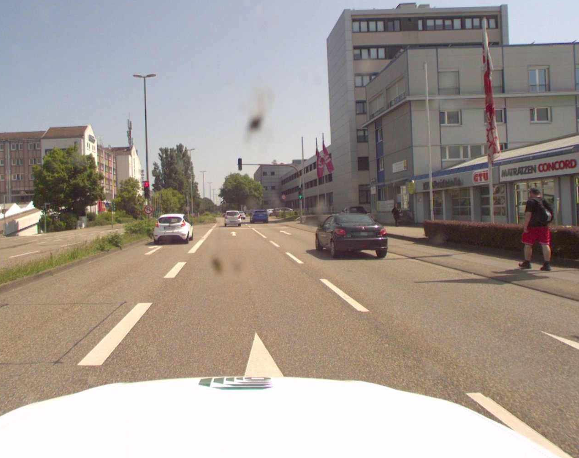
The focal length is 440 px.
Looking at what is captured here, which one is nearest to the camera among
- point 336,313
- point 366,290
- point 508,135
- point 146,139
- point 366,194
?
point 336,313

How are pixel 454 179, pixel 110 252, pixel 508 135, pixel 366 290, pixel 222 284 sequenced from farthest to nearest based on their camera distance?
pixel 508 135, pixel 454 179, pixel 110 252, pixel 222 284, pixel 366 290

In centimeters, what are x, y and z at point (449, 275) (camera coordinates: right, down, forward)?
(336, 98, 1024)

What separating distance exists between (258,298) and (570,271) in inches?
266

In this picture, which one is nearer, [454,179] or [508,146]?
[454,179]

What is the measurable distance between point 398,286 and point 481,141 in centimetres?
3281

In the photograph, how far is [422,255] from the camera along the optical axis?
14.1 m

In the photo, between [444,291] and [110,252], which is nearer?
[444,291]

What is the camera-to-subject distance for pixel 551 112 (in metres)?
38.9

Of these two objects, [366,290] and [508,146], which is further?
[508,146]

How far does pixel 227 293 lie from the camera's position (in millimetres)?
8111

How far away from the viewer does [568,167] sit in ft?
68.4

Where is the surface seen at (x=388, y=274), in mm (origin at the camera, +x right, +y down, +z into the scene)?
(2134, 990, 10421)

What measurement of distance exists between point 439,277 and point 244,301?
4754mm

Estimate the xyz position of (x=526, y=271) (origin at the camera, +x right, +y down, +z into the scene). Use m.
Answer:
(4.97, 0.88, 10.40)

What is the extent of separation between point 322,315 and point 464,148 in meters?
35.0

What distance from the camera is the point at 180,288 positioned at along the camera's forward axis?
28.4 feet

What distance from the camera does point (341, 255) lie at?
43.4ft

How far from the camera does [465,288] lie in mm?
8769

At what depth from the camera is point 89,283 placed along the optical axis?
30.1 ft

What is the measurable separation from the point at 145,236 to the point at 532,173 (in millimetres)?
19840

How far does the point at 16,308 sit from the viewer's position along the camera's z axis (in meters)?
6.82

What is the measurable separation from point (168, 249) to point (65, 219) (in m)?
39.5
